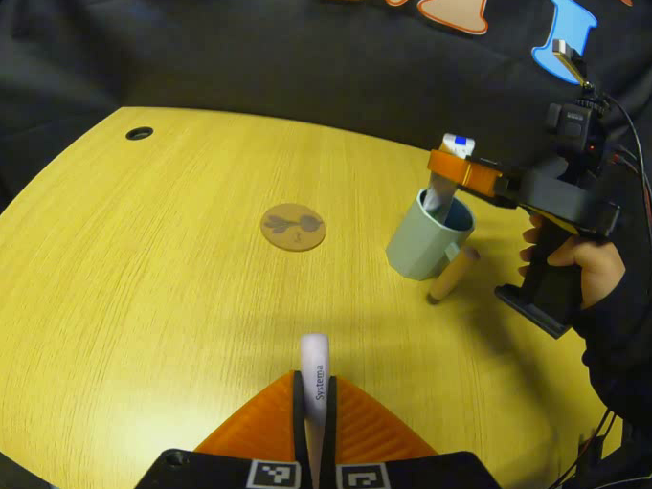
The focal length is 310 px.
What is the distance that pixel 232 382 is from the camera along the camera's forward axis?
23.9cm

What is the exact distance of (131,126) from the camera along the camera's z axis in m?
0.49

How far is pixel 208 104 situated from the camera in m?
0.55

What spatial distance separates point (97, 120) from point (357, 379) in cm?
75.1

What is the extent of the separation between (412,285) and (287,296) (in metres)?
0.16

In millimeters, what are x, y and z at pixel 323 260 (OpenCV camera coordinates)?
(-3, 22, 367)

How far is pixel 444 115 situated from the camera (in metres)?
0.57

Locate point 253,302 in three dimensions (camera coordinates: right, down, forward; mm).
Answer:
(-75, 68, 303)

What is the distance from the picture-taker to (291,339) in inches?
11.22

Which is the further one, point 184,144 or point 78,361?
point 184,144

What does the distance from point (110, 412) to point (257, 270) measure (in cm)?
23.4

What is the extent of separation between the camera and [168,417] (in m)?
0.20

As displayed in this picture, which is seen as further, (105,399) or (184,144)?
(184,144)

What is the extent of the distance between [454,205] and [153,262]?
367 mm

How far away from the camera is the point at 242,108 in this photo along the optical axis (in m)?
0.57

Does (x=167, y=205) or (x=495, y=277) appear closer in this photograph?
(x=167, y=205)

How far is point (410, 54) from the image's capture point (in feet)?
1.49

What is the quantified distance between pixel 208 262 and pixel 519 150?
735 millimetres

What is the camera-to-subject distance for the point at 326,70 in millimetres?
494

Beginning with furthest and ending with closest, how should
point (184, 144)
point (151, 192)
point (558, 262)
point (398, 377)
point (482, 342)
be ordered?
point (184, 144)
point (151, 192)
point (482, 342)
point (398, 377)
point (558, 262)

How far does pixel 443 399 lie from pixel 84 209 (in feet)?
1.72

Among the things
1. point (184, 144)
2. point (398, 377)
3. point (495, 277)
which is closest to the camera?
point (398, 377)

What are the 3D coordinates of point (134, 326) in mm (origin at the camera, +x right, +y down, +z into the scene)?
(-187, 90, 247)
